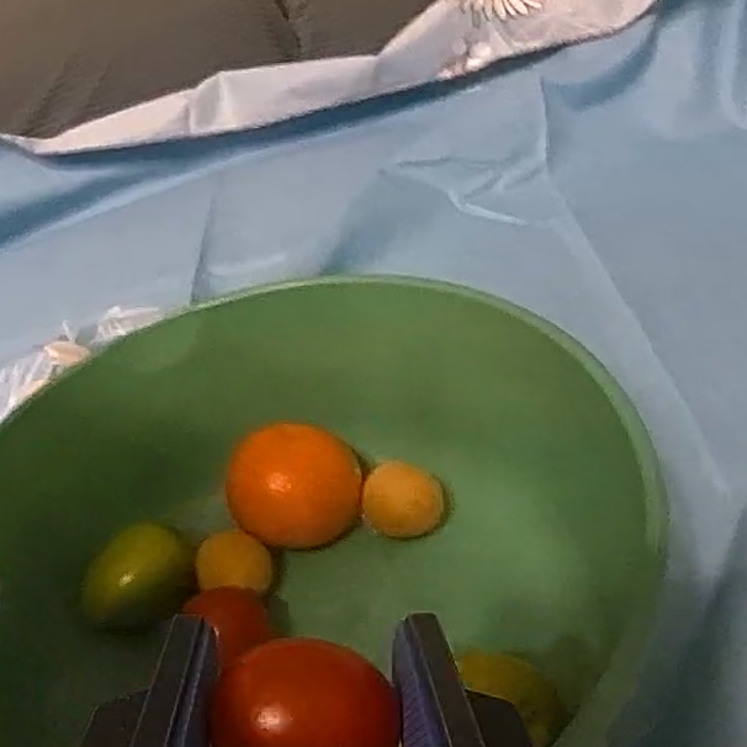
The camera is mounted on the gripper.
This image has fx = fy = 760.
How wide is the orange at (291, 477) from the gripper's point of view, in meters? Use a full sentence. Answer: The true width of the orange at (291, 477) is 0.05 m.
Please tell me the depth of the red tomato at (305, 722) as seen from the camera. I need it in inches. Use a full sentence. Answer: The red tomato at (305, 722) appears at a camera distance of 4 in.
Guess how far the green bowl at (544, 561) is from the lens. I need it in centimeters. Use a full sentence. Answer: The green bowl at (544, 561) lies at roughly 22 cm from the camera.
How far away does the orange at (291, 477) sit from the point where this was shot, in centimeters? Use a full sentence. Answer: Relative to the camera, the orange at (291, 477) sits at a depth of 25 cm.
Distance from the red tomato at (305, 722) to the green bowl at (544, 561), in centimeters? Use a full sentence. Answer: The straight-line distance between the green bowl at (544, 561) and the red tomato at (305, 722) is 14 cm.
